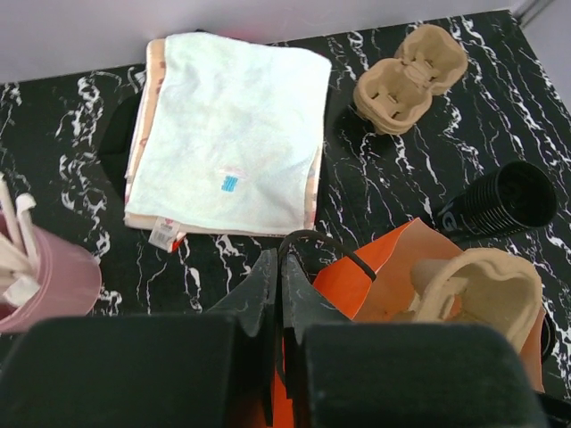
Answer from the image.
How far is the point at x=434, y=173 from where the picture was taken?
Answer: 57.4cm
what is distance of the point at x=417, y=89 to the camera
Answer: 54.0cm
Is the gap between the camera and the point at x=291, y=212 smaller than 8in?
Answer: no
